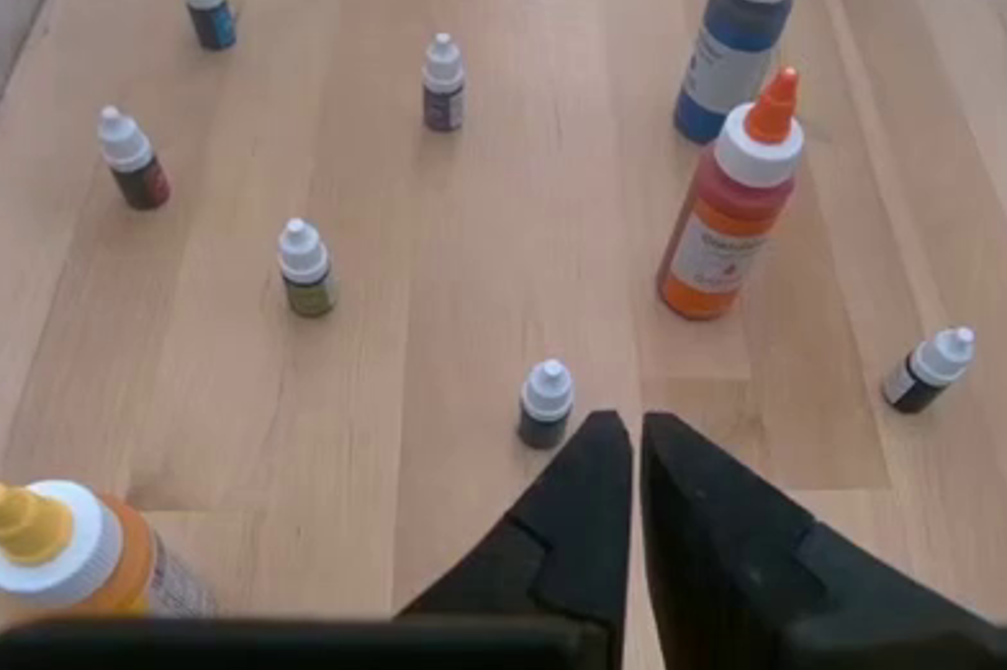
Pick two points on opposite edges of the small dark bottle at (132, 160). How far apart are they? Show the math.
True size ≈ 4.5 cm
Edge pixels: (109, 109), (154, 207)
Size in pixels = √((154 − 109)² + (207 − 109)²) = 108 px
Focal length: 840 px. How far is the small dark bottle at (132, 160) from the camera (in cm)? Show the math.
Distance from the camera = focal length × true size / size in pixels = 840 × 4.5 / 108 = 35.0 cm
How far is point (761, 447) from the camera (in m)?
0.324
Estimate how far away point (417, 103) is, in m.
0.405
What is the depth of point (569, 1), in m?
0.457
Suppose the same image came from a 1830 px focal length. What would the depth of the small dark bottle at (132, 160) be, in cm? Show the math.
Distance from the camera = focal length × true size / size in pixels = 1830 × 4.5 / 108 = 76.2 cm
